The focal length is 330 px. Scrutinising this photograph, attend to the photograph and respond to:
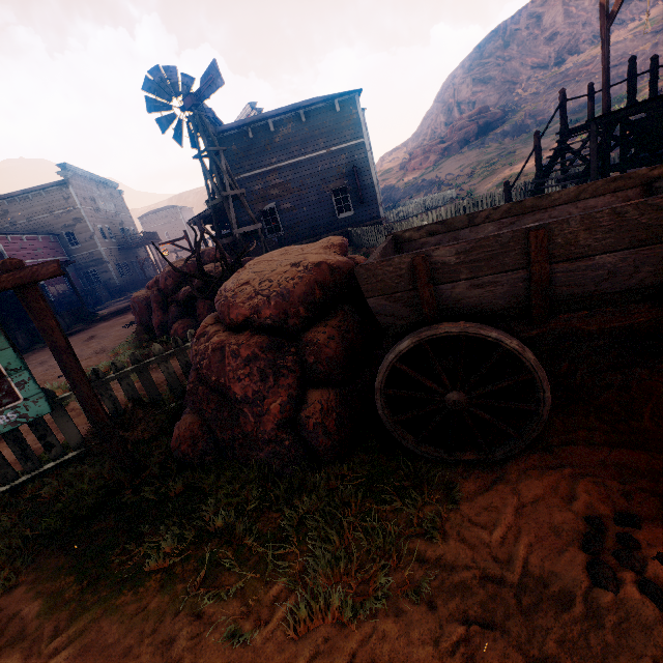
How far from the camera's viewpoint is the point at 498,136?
4338 centimetres

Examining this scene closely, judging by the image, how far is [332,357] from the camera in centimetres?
300

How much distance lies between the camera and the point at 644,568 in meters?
1.61

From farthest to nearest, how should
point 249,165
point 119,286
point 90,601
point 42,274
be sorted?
point 119,286 > point 249,165 > point 42,274 > point 90,601

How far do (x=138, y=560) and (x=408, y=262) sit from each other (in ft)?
9.70

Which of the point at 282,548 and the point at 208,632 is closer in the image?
the point at 208,632

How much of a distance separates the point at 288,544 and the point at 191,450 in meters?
1.56

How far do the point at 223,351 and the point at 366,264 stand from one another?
164cm

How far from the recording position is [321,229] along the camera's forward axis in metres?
18.4

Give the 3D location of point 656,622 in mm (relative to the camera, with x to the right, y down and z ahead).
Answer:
(1393, 1246, 1422)

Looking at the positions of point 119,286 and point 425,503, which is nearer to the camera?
point 425,503

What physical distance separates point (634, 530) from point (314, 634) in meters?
1.79

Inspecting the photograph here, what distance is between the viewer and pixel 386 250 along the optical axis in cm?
307

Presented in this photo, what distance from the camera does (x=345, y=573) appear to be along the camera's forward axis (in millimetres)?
1979

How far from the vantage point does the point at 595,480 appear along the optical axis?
6.91 ft

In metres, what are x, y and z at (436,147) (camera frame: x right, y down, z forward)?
(15.89, -27.79, 50.09)

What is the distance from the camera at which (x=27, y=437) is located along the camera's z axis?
546 centimetres

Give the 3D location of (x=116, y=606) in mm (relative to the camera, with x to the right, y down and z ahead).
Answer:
(-1427, 1826, 2201)

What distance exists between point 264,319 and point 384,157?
250 ft

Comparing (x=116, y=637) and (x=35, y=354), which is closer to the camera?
(x=116, y=637)

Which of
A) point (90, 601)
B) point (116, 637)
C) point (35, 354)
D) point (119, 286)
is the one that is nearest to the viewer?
point (116, 637)

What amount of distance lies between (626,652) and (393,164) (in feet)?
232

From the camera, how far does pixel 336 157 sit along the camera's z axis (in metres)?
17.3
